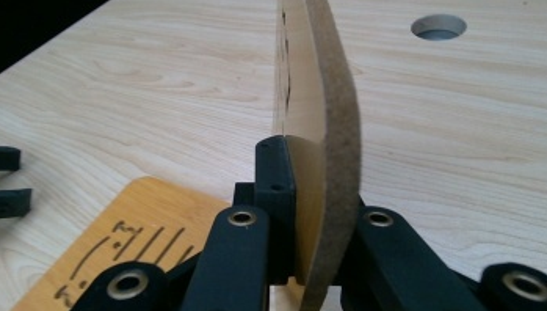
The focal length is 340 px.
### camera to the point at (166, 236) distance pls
Close to 9.2 in.

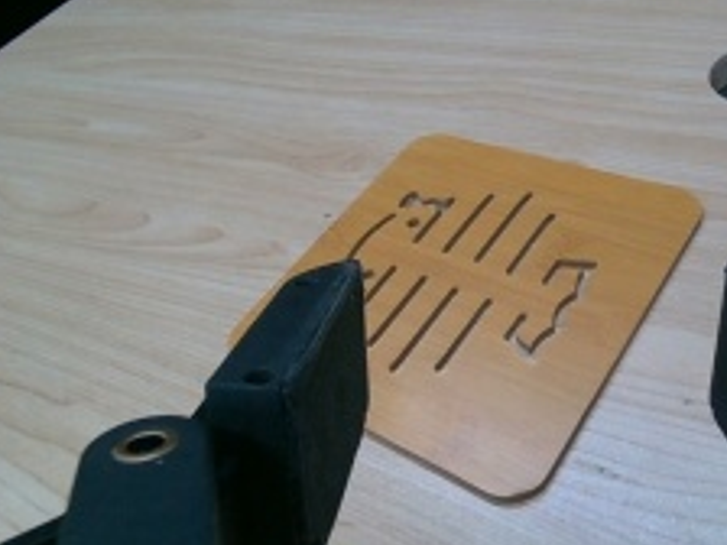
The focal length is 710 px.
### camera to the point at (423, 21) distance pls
Close to 16.4 in.

